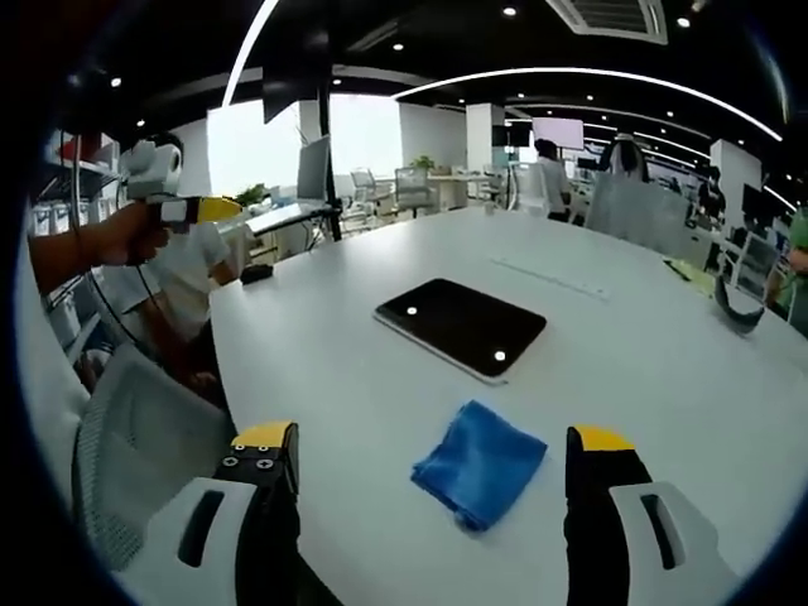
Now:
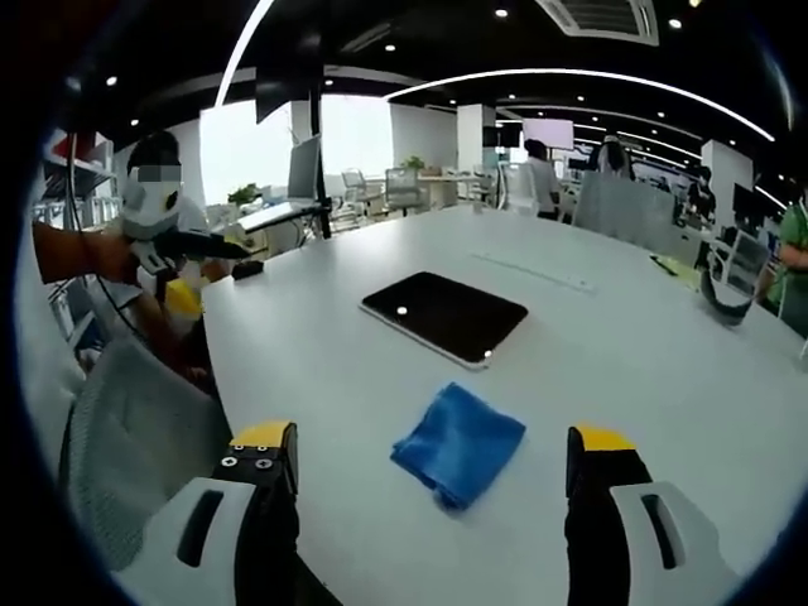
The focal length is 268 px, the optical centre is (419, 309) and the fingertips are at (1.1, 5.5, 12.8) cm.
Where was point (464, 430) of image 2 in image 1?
[485, 450]
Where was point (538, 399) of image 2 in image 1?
[555, 409]
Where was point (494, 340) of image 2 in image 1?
[513, 352]
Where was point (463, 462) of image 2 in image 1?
[485, 484]
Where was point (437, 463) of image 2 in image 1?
[458, 486]
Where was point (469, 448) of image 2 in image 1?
[490, 469]
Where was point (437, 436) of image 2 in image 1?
[458, 456]
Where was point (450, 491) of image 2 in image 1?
[471, 514]
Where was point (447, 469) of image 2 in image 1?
[468, 491]
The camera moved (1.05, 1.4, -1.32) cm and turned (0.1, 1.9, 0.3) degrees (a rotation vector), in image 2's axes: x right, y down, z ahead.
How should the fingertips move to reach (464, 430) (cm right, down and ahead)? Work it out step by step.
Match in image 1: (485, 450)
Lens distortion: too large to triangulate
Estimated depth ≈ 20.8 cm
Right of the camera ≈ 3.8 cm
Down from the camera ≈ 10.3 cm
From the fingertips = (right, down, depth) - fingertips = (3.8, 10.3, 20.8) - (1.1, 5.5, 12.8) = (2.7, 4.8, 8.0) cm
Would the fingertips close on that exact spot? no
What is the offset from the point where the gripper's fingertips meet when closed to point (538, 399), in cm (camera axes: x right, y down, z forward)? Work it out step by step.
Match in image 1: (555, 409)
Lens distortion: too large to triangulate
Estimated depth ≈ 25.2 cm
Right of the camera ≈ 12.6 cm
Down from the camera ≈ 9.6 cm
From the fingertips = (right, down, depth) - fingertips = (12.6, 9.6, 25.2) - (1.1, 5.5, 12.8) = (11.5, 4.1, 12.4) cm
Would the fingertips close on that exact spot? no
